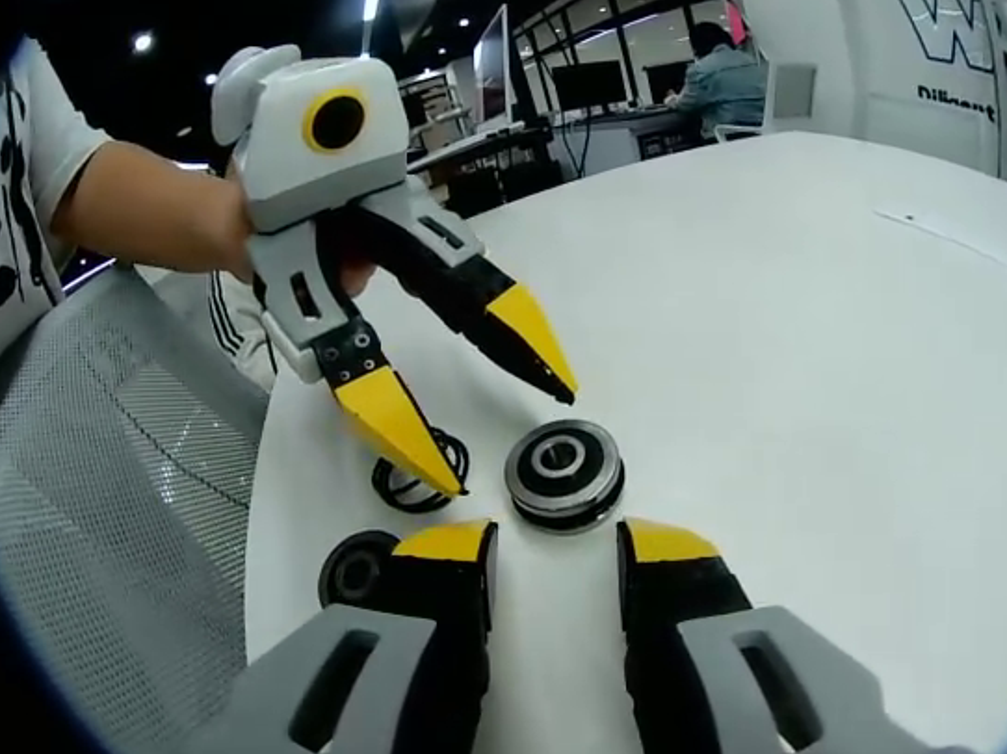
Prompt: What would you say the width of the wheel is?
Response: ~1.6 inches.

Prompt: Need depth of the wheel from the camera.
Response: ~5.1 inches.

